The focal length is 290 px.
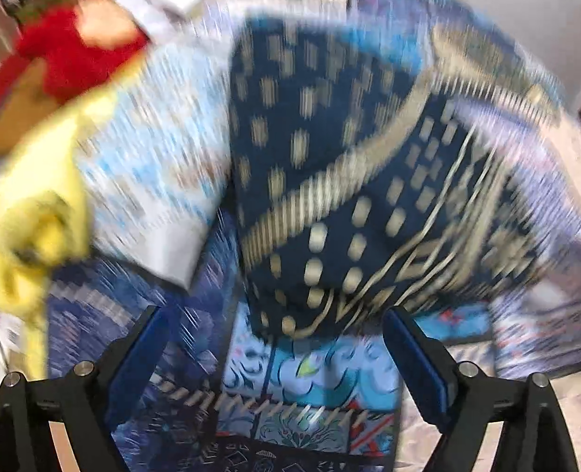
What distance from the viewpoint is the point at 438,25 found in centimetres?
34.3

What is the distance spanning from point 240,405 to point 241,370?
0.025 metres

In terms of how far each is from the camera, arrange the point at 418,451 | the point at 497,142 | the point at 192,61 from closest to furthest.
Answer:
1. the point at 418,451
2. the point at 192,61
3. the point at 497,142

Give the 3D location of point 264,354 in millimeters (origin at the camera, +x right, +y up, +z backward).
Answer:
(-16, -78, -176)

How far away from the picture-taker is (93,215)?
0.138 metres

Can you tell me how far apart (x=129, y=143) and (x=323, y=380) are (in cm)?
20.5

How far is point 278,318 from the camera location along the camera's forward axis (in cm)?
17.5

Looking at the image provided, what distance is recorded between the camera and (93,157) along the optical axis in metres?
0.146

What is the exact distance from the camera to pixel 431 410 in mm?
67

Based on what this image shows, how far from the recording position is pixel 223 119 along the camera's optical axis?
197mm

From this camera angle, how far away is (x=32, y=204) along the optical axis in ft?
0.355

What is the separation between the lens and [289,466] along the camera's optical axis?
0.478ft

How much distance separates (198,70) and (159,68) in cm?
3.7

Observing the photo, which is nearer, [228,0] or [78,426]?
[78,426]

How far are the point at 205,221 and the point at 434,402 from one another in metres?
0.150

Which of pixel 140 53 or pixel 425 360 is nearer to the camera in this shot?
pixel 425 360

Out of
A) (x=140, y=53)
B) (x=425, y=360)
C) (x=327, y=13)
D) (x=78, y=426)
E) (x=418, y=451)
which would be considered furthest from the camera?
(x=327, y=13)

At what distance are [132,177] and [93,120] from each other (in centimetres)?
6.4

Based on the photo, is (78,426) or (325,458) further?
(325,458)

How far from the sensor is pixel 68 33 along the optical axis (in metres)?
0.238

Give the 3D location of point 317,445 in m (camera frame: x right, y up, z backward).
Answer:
(0.020, -0.139, -0.152)

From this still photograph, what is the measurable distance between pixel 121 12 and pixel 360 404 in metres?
0.559

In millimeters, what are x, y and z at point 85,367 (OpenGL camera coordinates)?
(-60, -40, -63)
